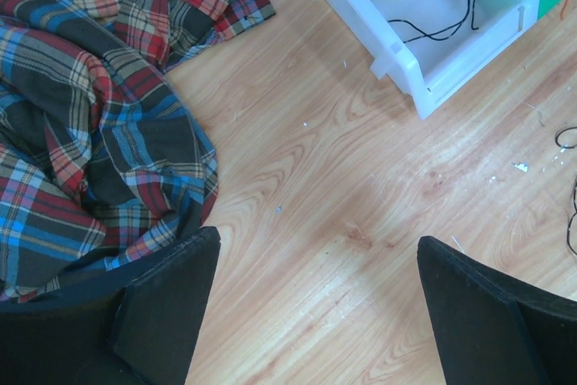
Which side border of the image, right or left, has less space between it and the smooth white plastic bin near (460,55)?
right
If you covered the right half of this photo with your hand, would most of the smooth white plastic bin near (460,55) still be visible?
no
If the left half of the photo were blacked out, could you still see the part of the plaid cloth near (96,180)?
no
